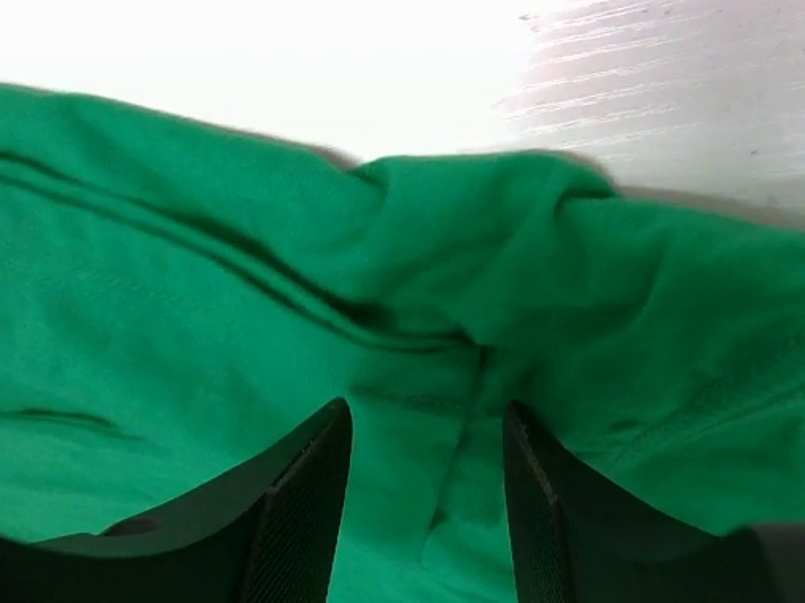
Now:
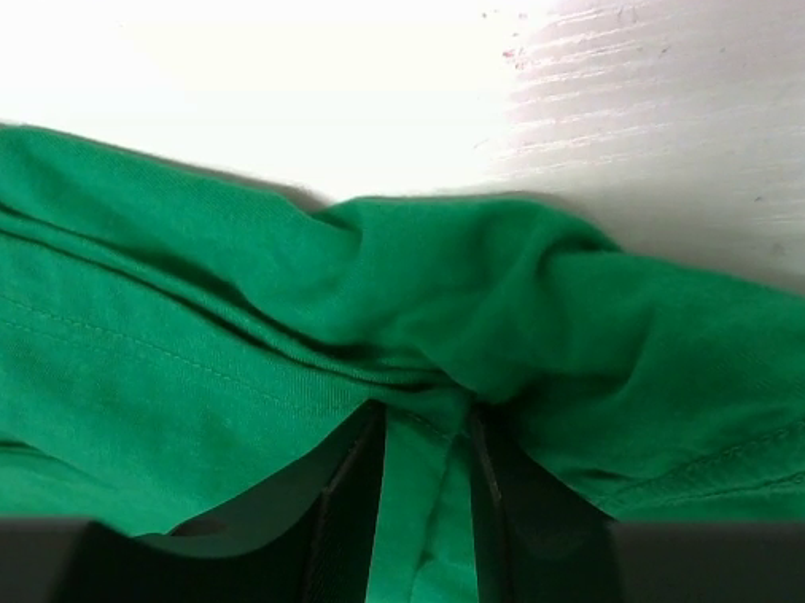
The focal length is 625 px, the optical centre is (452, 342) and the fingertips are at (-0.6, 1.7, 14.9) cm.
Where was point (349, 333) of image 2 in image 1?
[372, 286]
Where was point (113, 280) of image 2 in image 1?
[152, 240]
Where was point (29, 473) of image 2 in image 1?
[55, 440]
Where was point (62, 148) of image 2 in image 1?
[109, 113]
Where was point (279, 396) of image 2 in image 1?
[300, 355]
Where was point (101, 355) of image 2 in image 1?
[137, 312]
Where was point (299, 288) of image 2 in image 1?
[327, 241]
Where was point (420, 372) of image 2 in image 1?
[436, 329]
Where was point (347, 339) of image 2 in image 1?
[370, 293]
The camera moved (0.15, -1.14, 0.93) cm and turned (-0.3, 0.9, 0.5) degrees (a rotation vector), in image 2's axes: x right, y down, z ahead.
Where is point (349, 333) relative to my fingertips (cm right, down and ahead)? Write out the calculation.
Same point in image 1: (372, 286)
Lens distortion: small
With the camera's turn undone = (372, 286) rotated by (0.3, -0.9, -0.5) degrees = (361, 283)
Parallax in y = 283 - 333 = -50 px
Pixels from centre = 283 - 342 = -59 px
Depth = (focal length * move down - pixels from centre * move ahead) / parallax = (625 * (-1.14) - (-59) * 0.93) / (-50) = (-712.5 - (-54.87)) / (-50) = -657.63 / (-50) = 13.2 cm
Right of the camera = (x - centre x) * depth / focal length = (349 - 452) * 13.2 / 625 = -2.2 cm
Down from the camera = (y - centre y) * depth / focal length = (333 - 342) * 13.2 / 625 = -0.2 cm
Offset = (right, down, depth) - fingertips = (-2.2, -0.2, 13.2) - (-0.6, 1.7, 14.9) = (-1.6, -1.9, -1.7) cm
Would closing now pinch that exact spot? no
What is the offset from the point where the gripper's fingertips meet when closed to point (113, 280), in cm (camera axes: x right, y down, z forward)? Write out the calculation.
Same point in image 1: (152, 240)
Lens distortion: small
With the camera's turn undone = (152, 240) rotated by (0.3, -0.9, -0.5) degrees = (139, 239)
Parallax in y = 239 - 280 = -41 px
Pixels from centre = 239 - 342 = -103 px
Depth = (focal length * move down - pixels from centre * move ahead) / parallax = (625 * (-1.14) - (-103) * 0.93) / (-41) = (-712.5 - (-95.79)) / (-41) = -616.71 / (-41) = 15.0 cm
Right of the camera = (x - centre x) * depth / focal length = (113 - 452) * 15.0 / 625 = -8.1 cm
Down from the camera = (y - centre y) * depth / focal length = (280 - 342) * 15.0 / 625 = -1.5 cm
Offset = (right, down, depth) - fingertips = (-8.1, -1.5, 15.0) - (-0.6, 1.7, 14.9) = (-7.5, -3.2, 0.1) cm
Would closing now pinch that exact spot? no
